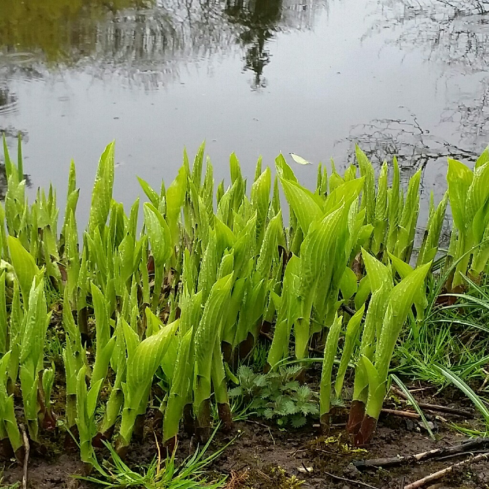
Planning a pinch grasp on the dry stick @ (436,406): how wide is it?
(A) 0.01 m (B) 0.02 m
(A) 0.01 m
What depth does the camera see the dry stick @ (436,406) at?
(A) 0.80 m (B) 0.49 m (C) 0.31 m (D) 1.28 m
(D) 1.28 m
